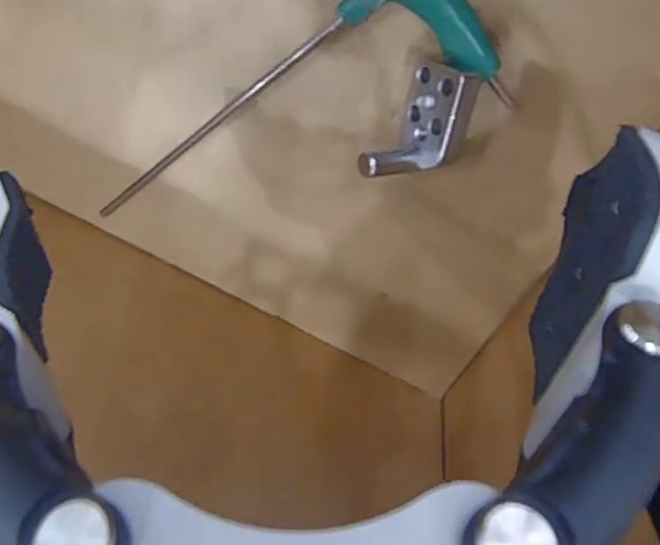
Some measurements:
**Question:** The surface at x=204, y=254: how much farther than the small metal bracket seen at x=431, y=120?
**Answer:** 7.1 centimeters.

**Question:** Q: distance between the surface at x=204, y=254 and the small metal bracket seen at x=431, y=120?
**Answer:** 12.8 centimeters.

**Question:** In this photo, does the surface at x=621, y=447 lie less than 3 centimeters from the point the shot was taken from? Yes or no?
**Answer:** No.

